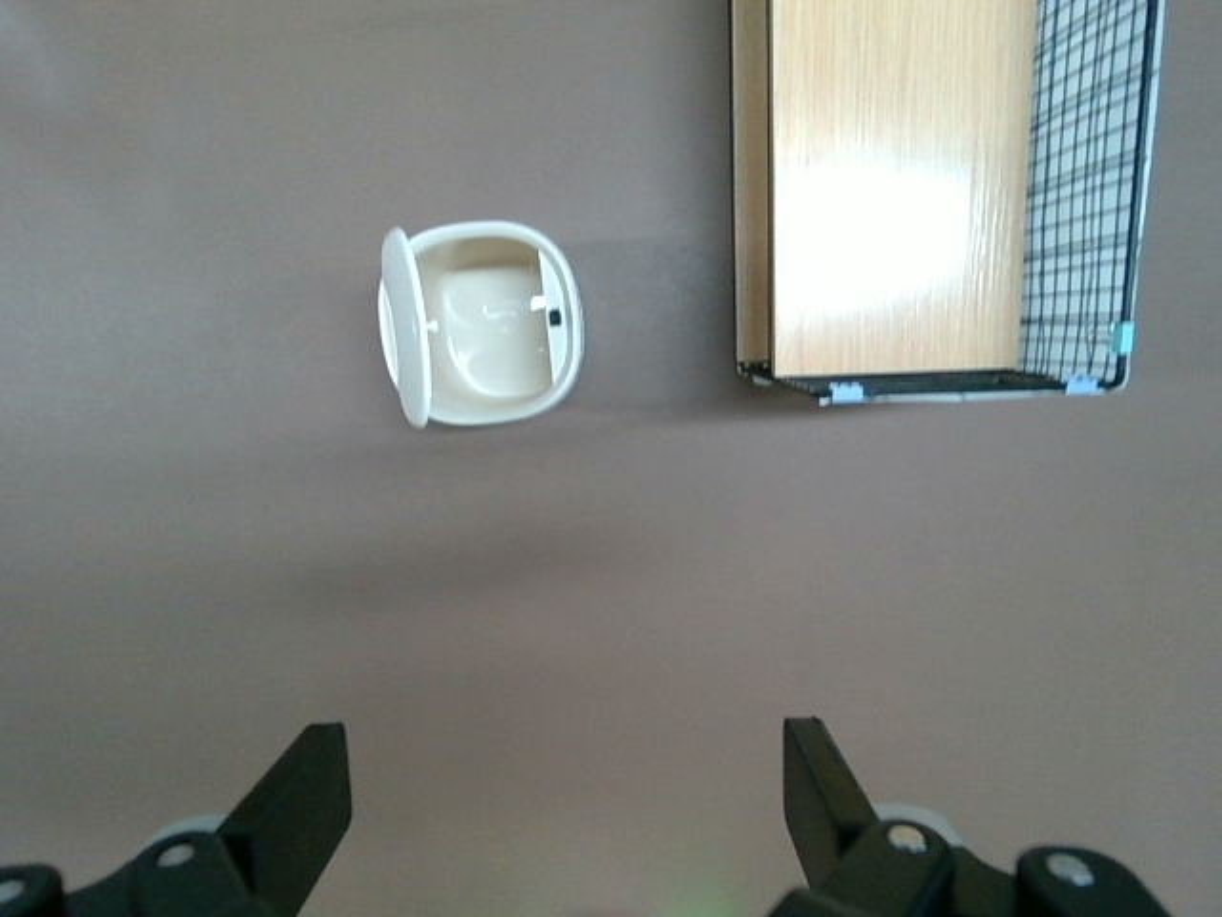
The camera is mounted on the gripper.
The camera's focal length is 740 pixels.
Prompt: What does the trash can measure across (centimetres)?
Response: 14.4 cm

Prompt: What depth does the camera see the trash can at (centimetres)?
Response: 60.1 cm

